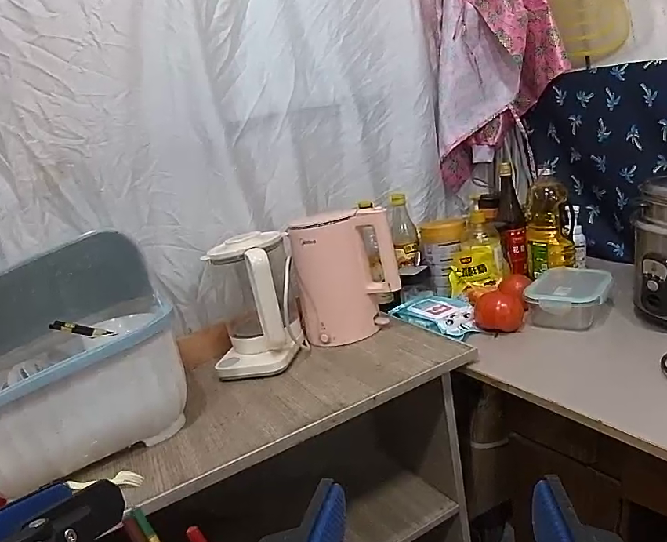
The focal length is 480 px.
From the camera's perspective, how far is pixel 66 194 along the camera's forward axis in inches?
31.29

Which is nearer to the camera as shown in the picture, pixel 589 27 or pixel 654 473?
pixel 654 473

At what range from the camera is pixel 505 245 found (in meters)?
1.049

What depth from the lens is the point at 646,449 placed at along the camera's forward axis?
46.3 cm

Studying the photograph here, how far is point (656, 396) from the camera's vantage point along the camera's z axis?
1.771ft

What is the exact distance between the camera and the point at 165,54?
823mm

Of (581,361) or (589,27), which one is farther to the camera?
(589,27)

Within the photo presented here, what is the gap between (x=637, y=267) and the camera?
750 millimetres

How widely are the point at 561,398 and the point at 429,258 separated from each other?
497 millimetres

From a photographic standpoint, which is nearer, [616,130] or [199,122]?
[199,122]

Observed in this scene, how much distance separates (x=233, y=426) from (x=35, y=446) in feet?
1.008

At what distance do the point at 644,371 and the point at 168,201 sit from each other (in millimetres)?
871

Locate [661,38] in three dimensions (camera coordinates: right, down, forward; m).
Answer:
(0.731, -0.623, 0.890)

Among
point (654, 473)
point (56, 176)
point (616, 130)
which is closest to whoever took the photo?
point (654, 473)

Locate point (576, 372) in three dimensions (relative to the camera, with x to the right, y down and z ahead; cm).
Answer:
(36.3, 14.6, 65.4)

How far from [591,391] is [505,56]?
87.7 cm

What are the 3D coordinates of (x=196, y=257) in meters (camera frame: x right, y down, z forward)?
(-0.270, -0.034, 0.933)

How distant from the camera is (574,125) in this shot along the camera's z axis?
110.8 centimetres

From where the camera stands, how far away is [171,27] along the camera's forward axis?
0.814m

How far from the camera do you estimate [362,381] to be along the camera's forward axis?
2.388 feet

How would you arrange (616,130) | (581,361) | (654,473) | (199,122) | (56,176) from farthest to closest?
(616,130)
(199,122)
(56,176)
(581,361)
(654,473)

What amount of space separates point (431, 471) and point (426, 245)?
482 mm

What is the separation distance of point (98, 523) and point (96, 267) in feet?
2.169
